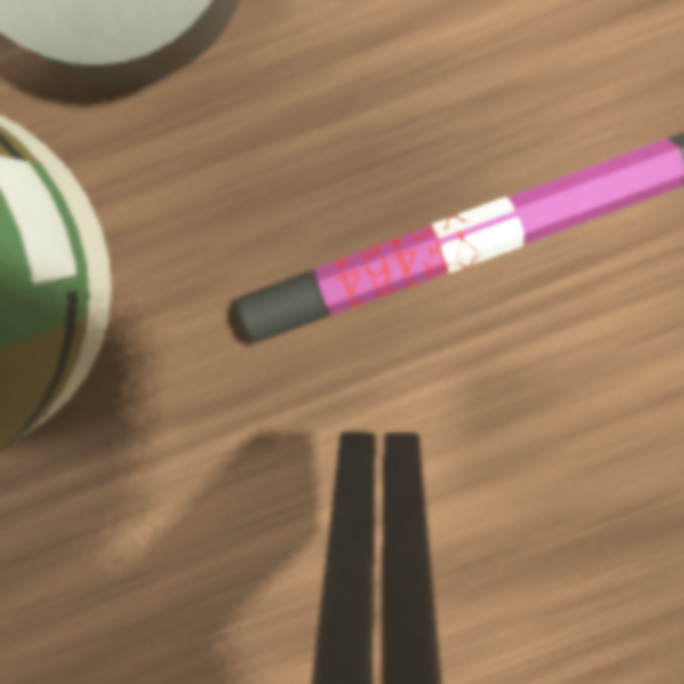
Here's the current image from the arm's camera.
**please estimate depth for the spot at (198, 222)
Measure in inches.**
6.6

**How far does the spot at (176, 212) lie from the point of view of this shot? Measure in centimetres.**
16.7

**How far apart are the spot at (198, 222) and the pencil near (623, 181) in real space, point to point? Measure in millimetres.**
73

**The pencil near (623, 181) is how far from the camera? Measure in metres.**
0.159

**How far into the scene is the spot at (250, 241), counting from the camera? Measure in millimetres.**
168

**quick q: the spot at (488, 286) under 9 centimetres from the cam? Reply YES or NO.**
NO

